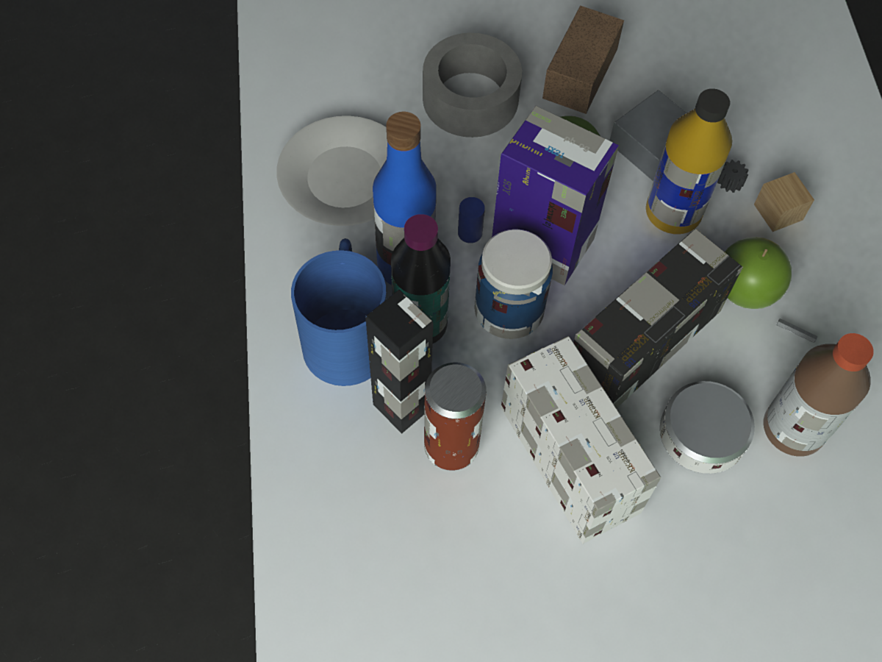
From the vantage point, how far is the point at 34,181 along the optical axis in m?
2.16

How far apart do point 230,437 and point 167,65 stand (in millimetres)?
853

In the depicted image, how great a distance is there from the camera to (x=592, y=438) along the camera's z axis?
968mm

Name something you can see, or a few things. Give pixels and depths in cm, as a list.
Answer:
- cylinder (470, 220): 113.6 cm
- bottle (400, 187): 100.6 cm

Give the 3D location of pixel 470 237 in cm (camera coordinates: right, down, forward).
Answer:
(3.1, -9.8, 116.6)

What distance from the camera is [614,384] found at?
1.03 m

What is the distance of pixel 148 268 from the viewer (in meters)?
2.07

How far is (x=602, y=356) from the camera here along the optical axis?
39.96 inches

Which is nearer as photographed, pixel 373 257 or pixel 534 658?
pixel 534 658

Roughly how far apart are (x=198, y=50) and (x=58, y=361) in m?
0.75

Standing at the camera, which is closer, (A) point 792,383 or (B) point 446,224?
(A) point 792,383

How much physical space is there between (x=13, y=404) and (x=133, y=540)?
13.48 inches

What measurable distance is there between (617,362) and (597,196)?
0.17m

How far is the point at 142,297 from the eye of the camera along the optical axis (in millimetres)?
2043

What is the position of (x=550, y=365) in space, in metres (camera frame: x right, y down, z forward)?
(0.099, 0.032, 1.000)

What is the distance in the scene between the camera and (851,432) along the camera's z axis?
1.08m

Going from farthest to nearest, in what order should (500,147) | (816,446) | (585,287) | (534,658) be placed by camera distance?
(500,147) → (585,287) → (816,446) → (534,658)

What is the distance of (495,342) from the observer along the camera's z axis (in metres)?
1.12
